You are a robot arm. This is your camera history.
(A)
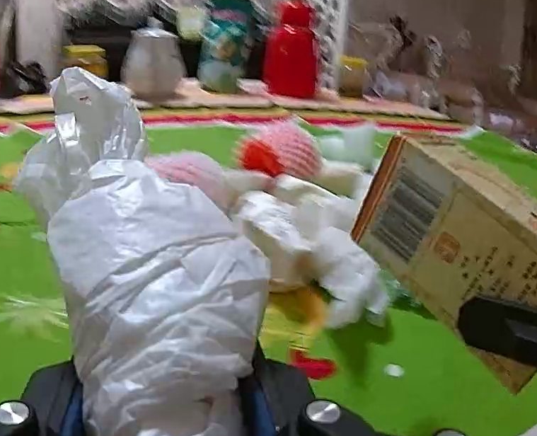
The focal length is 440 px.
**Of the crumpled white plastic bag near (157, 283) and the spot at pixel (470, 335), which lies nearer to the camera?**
The crumpled white plastic bag near (157, 283), by the look of it.

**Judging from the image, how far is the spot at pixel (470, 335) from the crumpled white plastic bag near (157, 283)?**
Approximately 108mm.

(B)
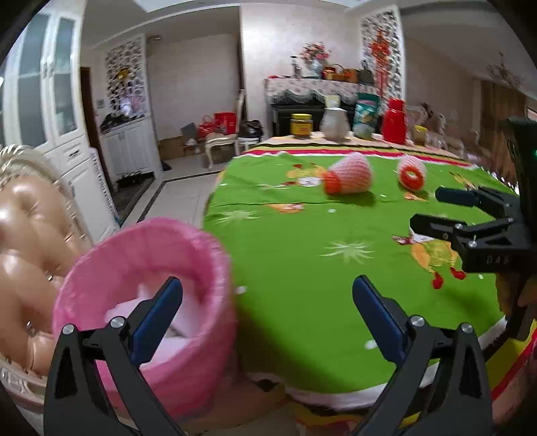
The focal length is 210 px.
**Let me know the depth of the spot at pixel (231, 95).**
The depth is 3265mm.

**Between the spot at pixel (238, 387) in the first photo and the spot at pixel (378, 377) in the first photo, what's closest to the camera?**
It looks like the spot at pixel (238, 387) in the first photo is nearer.

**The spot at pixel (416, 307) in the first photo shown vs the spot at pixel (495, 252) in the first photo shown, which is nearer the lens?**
Should be the spot at pixel (495, 252) in the first photo shown.

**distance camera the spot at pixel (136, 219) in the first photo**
The camera is 92mm from the spot at pixel (136, 219) in the first photo.

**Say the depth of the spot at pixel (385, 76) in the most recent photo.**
About 1904mm from the camera.

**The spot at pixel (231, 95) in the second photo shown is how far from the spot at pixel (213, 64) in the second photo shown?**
They're about 747mm apart.

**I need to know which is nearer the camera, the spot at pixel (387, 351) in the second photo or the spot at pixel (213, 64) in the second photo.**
That would be the spot at pixel (387, 351) in the second photo.

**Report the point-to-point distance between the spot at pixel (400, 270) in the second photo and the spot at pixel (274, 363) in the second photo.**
Estimated: 191mm.

